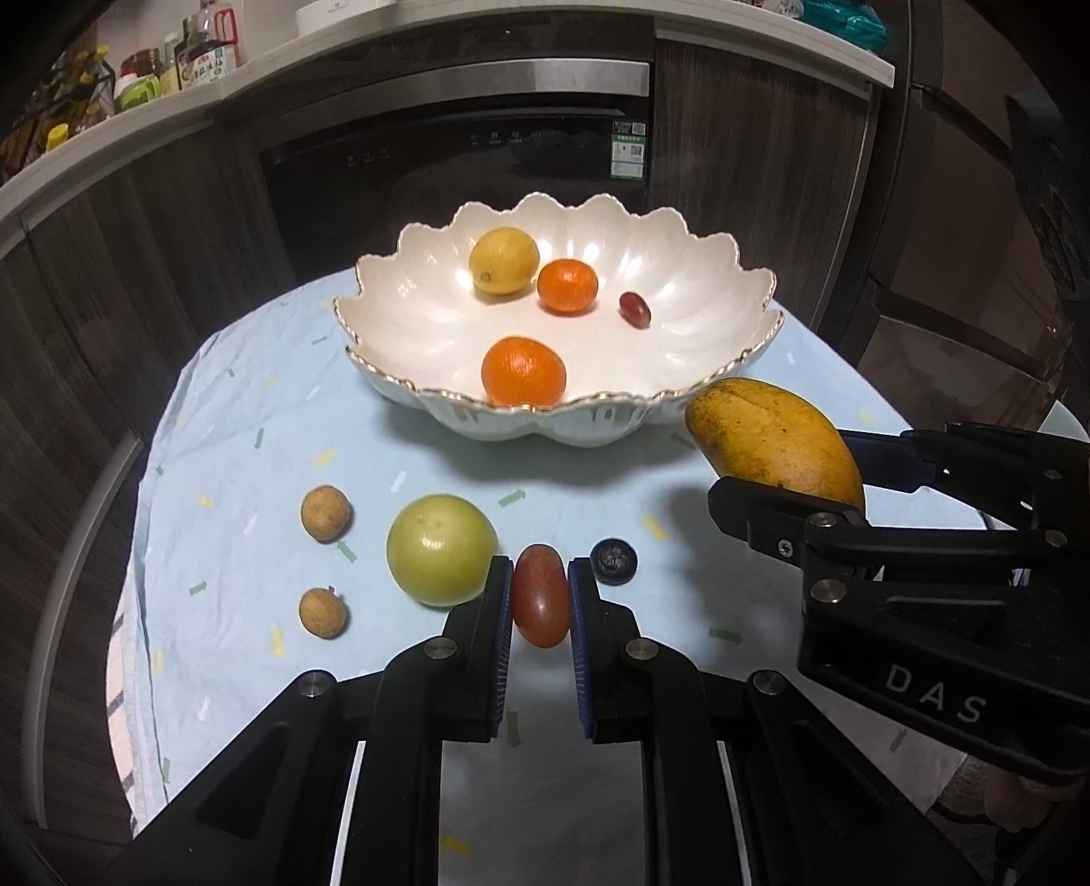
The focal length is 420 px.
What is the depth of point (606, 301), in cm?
30.9
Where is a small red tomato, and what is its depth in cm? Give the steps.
Location: (539, 583)
Edges: (540, 544), (540, 647)
Size in the image = 647 - 544 = 103 px
Physical size: about 2.9 cm
Distance = focal length * physical size / size in the image = 420 * 2.9 / 103 = 11.8 cm
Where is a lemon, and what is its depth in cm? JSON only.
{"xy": [505, 256], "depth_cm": 28.3}
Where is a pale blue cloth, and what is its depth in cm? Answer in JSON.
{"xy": [270, 414], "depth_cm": 25.2}
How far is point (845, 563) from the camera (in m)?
0.068
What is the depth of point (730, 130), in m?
0.364
